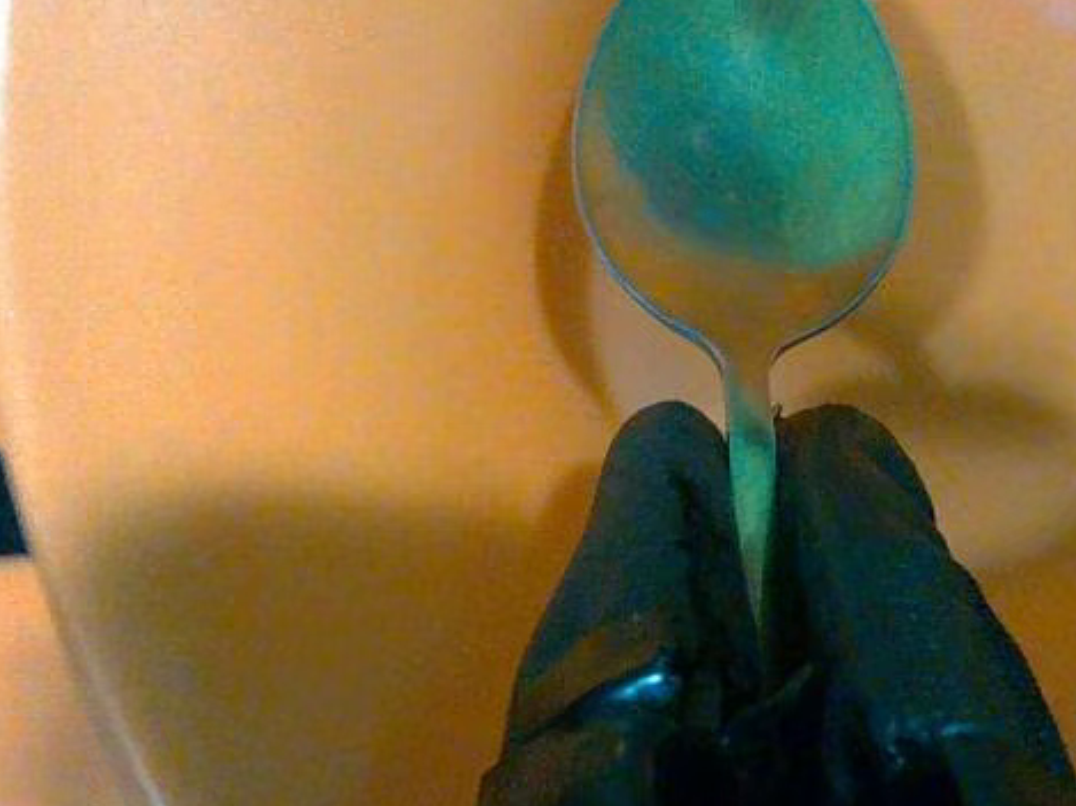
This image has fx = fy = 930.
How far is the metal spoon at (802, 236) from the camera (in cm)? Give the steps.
Real size ≈ 4.0 cm
Edge pixels: (642, 307), (913, 188)
Size in pixels = √((913 - 642)² + (307 - 188)²) = 296 px
Distance = focal length · real size / size in pixels = 930 · 4.0 / 296 = 12.6 cm
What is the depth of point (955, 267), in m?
0.135
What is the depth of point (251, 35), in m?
0.098
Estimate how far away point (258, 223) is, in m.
0.100
